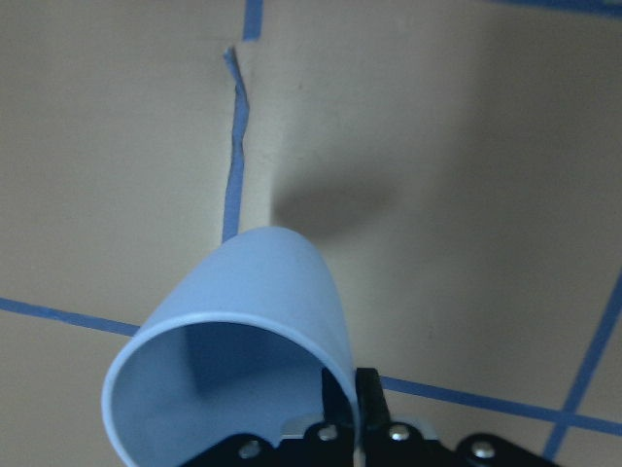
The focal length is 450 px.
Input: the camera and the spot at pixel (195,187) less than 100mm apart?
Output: no
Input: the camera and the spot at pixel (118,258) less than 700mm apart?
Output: yes
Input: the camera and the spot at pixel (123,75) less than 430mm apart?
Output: yes
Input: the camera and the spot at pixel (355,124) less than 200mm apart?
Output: no
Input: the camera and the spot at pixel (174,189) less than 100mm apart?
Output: no
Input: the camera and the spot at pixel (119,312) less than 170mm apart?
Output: no
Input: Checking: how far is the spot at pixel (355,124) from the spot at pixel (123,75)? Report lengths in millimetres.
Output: 145mm
